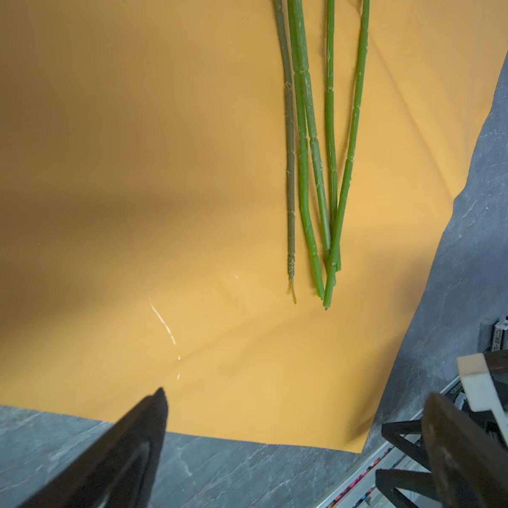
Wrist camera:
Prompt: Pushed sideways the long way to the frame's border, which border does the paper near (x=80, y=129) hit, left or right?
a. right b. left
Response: a. right

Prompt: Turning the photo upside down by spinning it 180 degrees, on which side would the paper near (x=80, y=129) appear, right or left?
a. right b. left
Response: a. right

